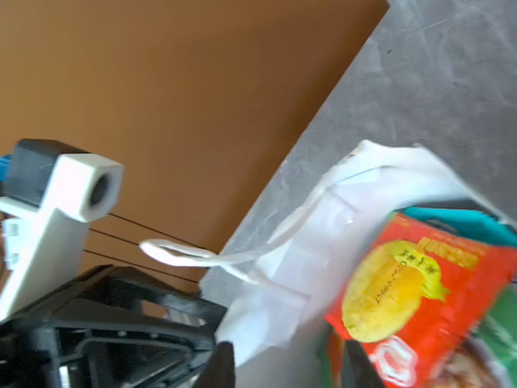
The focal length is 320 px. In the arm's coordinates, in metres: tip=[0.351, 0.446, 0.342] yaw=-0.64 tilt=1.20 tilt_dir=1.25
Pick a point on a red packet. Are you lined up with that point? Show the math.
Red packet: at (421, 292)
Where the gripper would land if lowered straight down: (420, 383)
Error right in the image ≈ 0.012 m
Error up in the image ≈ 0.040 m
Image right, in the arm's axes = (cos(yaw), sin(yaw)) = (cos(-0.64), sin(-0.64)) = (0.802, -0.597)
Image up, in the arm's axes = (-sin(yaw), cos(yaw)) = (0.597, 0.802)
Move = error right × image right + error up × image up = 0.012 × (0.802, -0.597) + 0.040 × (0.597, 0.802) = (0.034, 0.025) m
New position = tip + move = (0.351, 0.446) + (0.034, 0.025) = (0.385, 0.471) m
Length of the move = √(0.034² + 0.025²) = 0.042 m
Lined up (within 0.02 m)? 0.042 ≥ 0.02, so no
